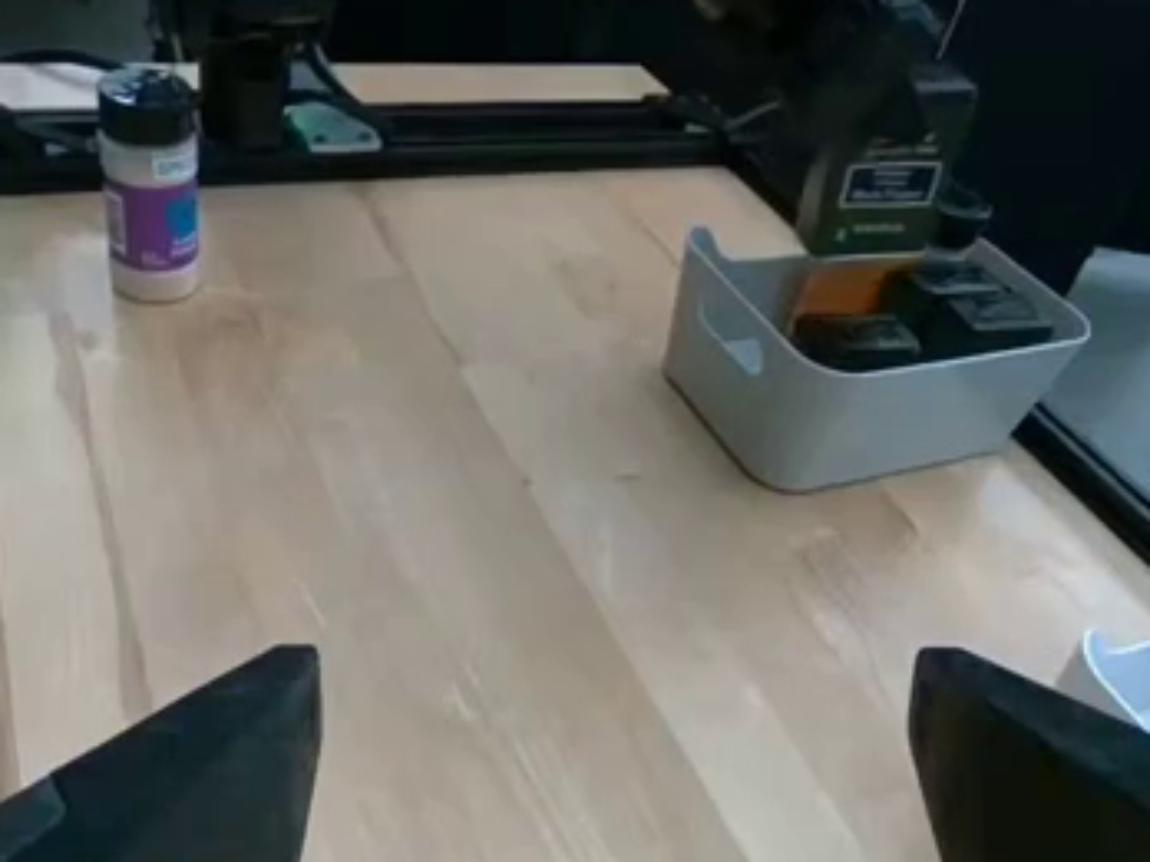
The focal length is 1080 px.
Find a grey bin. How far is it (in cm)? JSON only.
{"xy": [821, 427], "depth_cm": 51.6}
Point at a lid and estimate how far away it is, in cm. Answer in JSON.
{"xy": [147, 97], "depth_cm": 51.8}
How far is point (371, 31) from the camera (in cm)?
151.8
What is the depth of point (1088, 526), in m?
0.572
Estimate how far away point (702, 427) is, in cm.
58.0
